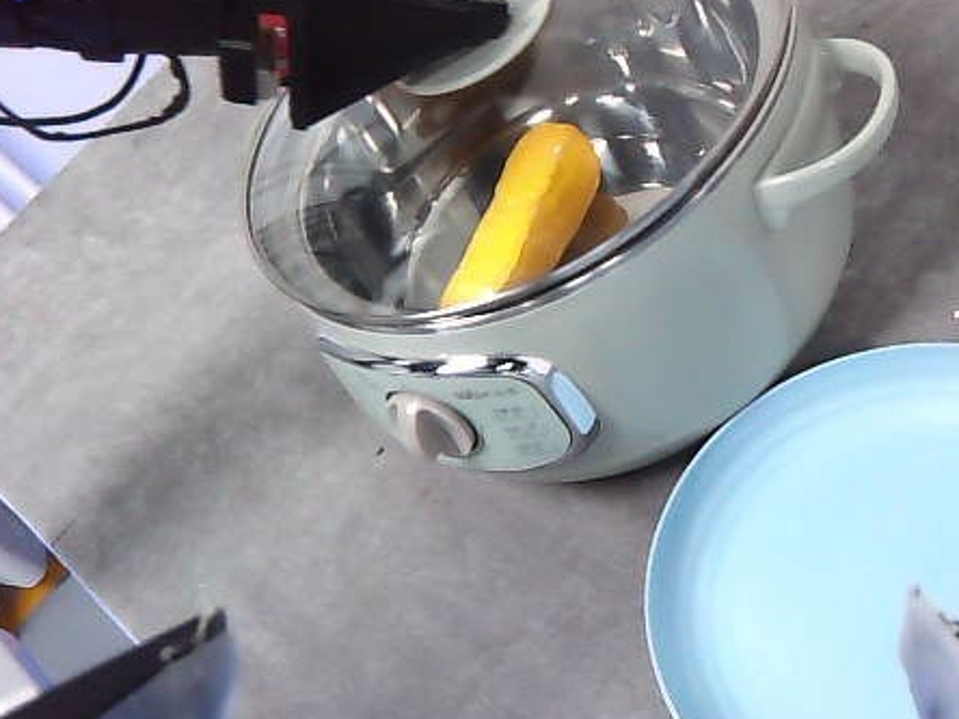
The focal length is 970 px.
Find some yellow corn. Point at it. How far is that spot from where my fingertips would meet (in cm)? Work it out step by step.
Where the fingertips would meet: at (579, 635), depth ≈ 13.4 cm
Yellow corn: at (549, 180), depth ≈ 43.5 cm
Ahead = object depth - fingertip depth = 43.5 - 13.4 = 30.1 cm
Right of the fingertips ≈ -1.3 cm
Down from the fingertips ≈ -14.6 cm
Distance = √(ahead² + right² + down²) = √(30.1² + (-1.3)² + (-14.6)²) = 33.5 cm
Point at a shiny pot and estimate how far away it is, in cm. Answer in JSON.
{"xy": [674, 50], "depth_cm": 43.7}
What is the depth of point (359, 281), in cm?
43.5
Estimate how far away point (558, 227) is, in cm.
44.1
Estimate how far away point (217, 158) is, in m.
0.717
